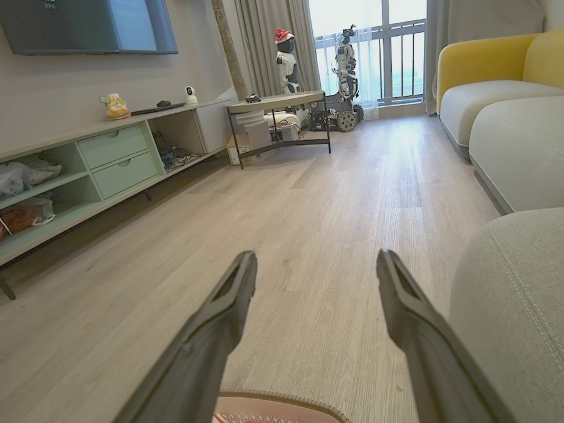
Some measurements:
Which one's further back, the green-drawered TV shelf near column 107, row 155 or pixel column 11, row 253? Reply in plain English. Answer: The green-drawered TV shelf near column 107, row 155 sits farther back.
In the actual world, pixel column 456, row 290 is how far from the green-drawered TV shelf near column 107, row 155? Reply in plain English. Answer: Somewhere around 1.67 m.
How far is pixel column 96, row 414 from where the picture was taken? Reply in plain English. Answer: 0.70 m or so.
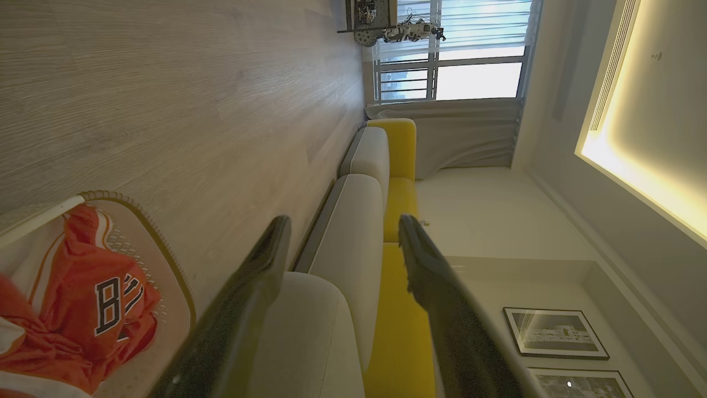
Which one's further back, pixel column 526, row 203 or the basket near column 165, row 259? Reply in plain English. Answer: Pixel column 526, row 203 sits farther back.
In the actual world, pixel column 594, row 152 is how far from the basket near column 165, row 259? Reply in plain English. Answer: Somewhere around 3.74 m.
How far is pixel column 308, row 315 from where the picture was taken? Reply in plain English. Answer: 0.64 m or so.
